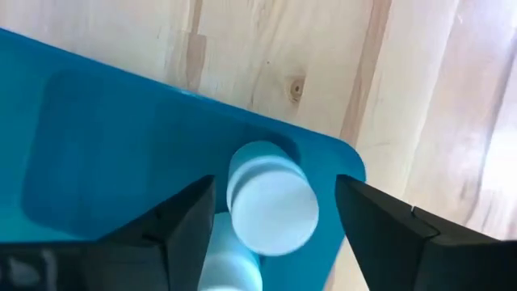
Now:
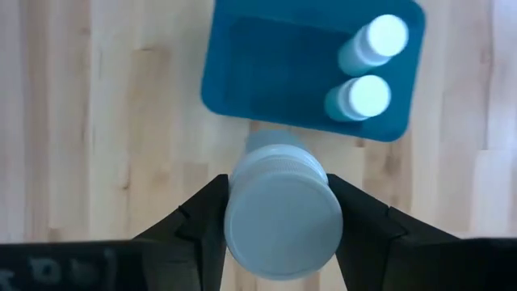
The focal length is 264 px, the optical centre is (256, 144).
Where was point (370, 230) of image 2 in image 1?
on the gripper
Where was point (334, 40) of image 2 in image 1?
[229, 135]
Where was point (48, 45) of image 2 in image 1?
out of view
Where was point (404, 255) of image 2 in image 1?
on the gripper
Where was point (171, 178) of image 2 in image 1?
out of view
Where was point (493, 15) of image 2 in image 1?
[494, 129]
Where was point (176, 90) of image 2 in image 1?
out of view
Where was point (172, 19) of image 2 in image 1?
out of view
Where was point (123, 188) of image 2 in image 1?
out of view
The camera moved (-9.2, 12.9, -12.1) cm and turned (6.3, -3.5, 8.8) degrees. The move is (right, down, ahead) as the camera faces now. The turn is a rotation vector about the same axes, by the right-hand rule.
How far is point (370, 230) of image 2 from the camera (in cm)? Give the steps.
Match in image 1: it moves with the camera, so can't triangulate
Depth: about 7.0 cm
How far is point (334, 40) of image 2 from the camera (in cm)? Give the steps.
Match in image 1: (229, 135)
Lens distortion: small
Without the rotation = (229, 135) rotated by (-6.3, 3.5, -8.8) degrees = (246, 167)
Disparity in y = 167 - 40 = 127 px
Pixels from centre = 167 - 144 = 23 px
Depth = (focal length * move down - pixels from centre * move ahead) / disparity = (264 * 12.9 - 23 * (-12.1)) / 127 = (3405.6 - (-278.3)) / 127 = 3683.9 / 127 = 29.0 cm
